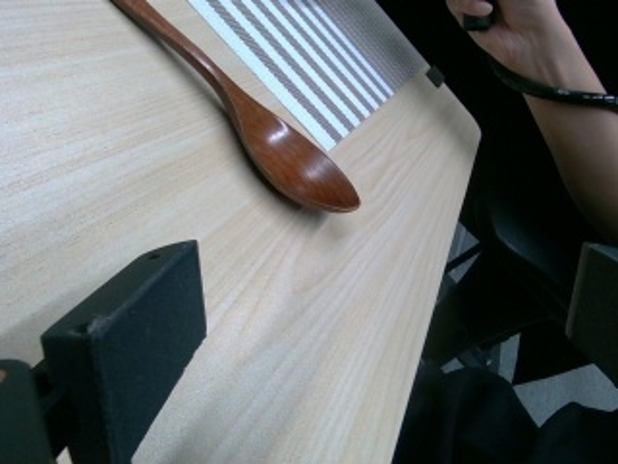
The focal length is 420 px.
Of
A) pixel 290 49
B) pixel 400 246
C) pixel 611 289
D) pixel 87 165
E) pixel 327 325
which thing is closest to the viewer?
pixel 611 289

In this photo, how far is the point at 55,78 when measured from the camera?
15.1 cm

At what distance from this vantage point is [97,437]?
0.208 ft

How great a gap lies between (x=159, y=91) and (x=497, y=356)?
1502 millimetres

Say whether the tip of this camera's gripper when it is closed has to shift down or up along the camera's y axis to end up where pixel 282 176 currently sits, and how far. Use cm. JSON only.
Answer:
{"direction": "up", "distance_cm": 3.1}

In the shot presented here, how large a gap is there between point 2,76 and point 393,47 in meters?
0.354

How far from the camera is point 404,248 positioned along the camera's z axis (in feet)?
0.765

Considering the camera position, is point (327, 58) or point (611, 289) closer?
point (611, 289)

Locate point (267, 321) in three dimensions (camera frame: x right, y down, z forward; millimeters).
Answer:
(-14, 32, 151)

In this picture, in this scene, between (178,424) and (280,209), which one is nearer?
(178,424)

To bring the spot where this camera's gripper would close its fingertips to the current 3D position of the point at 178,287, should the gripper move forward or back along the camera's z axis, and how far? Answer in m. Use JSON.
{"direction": "back", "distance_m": 0.028}

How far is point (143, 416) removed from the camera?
0.237ft

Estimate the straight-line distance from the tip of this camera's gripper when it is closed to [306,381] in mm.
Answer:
62

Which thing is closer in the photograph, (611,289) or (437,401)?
(611,289)

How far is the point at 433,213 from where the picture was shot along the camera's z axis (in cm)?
27.7

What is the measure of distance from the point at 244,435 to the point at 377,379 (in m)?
0.064

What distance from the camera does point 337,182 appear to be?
0.198 m

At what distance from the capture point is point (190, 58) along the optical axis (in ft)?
0.623

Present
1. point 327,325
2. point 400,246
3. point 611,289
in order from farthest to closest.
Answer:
point 400,246
point 327,325
point 611,289

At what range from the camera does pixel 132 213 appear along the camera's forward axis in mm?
142

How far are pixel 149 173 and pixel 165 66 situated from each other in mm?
62

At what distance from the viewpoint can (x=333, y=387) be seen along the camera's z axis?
6.04 inches

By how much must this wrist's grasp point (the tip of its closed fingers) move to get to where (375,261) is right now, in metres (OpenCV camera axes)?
(0.013, 0.007, 0.097)

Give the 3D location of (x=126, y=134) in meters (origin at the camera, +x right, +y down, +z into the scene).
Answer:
(-0.065, -0.035, 0.157)

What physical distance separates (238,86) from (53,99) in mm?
89

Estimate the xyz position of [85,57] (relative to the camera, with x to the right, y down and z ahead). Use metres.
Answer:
(-0.083, -0.065, 0.164)

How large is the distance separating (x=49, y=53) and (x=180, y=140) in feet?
0.166
